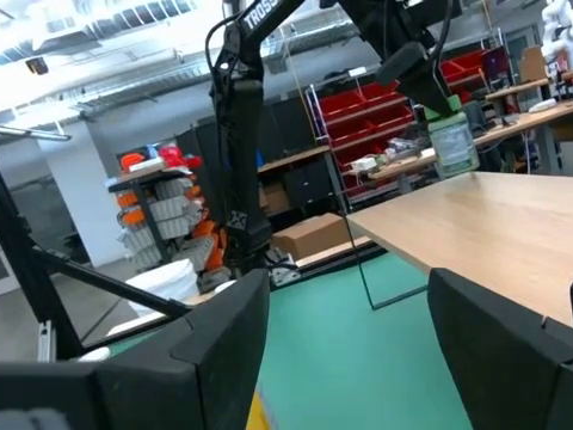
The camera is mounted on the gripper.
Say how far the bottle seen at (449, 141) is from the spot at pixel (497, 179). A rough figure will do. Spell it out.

seven centimetres

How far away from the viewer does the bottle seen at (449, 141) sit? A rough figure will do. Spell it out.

forty-seven centimetres

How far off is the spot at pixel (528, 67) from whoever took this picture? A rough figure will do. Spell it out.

three hundred twenty-one centimetres

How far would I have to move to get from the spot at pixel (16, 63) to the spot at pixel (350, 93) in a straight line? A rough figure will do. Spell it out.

three hundred twenty-seven centimetres

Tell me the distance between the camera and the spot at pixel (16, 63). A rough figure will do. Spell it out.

three hundred seventy-six centimetres

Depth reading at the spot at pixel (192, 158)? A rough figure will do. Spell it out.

three hundred sixty-eight centimetres

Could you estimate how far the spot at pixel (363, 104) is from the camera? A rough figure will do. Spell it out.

four hundred fourteen centimetres

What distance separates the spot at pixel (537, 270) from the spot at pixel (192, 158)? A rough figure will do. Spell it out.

three hundred sixty-five centimetres

